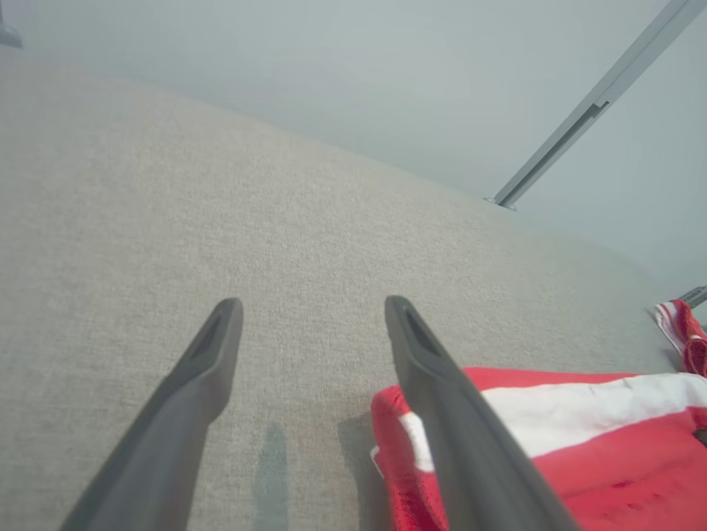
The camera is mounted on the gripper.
Prompt: For this image, determine the depth of the garment at 585,443. A rough figure will do.
Response: 22 cm.

Prompt: between the surface at 114,282 and the surface at 703,389 which is further from camera
Response: The surface at 703,389.

Prompt: Which is nearer in depth, the surface at 51,347 or the surface at 200,226?
Response: The surface at 51,347.

Prompt: Estimate the true distance between the garment at 585,443 and the surface at 200,226. A rough figure will do.
Response: 27 cm.

